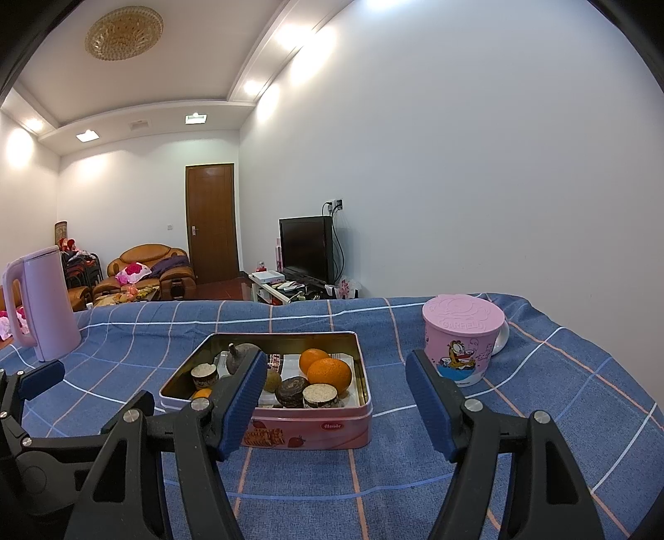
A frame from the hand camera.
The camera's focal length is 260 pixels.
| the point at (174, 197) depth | 137 inches. |
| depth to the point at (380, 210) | 54 inches. |
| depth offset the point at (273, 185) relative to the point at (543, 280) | 77 inches. |
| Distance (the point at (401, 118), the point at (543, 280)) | 41 inches. |
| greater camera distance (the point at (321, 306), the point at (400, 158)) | The point at (400, 158). |
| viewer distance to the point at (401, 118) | 43 inches. |
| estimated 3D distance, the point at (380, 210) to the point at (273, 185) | 68 inches. |
